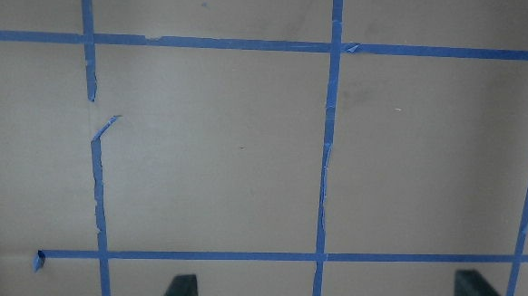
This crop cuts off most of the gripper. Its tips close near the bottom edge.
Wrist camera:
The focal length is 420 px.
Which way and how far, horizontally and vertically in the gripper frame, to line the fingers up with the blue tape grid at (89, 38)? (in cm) left by 21 cm, up by 12 cm
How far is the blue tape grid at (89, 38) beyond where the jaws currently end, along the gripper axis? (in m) 0.26 m
